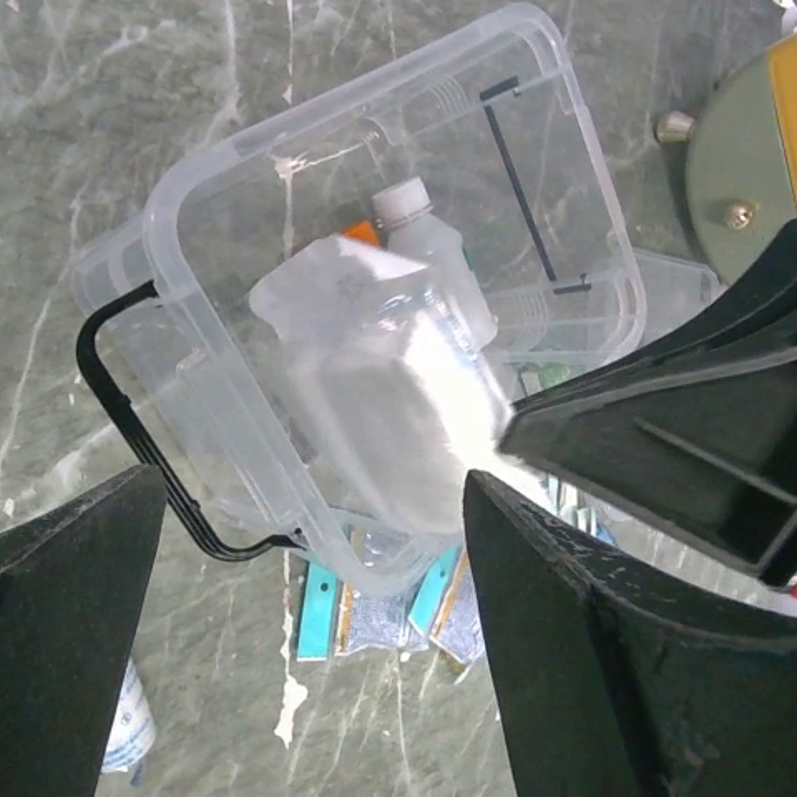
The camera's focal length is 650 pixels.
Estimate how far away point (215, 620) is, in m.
0.328
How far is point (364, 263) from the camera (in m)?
0.177
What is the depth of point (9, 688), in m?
0.080
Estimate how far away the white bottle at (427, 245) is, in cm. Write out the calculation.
Actual size ≈ 10.1 cm
Edges: (387, 190), (494, 336)
Size in pixels = sqrt((494 - 387)^2 + (336 - 190)^2) = 181 px
Depth = focal length * actual size / size in pixels = 650 * 10.1 / 181 = 36.3 cm
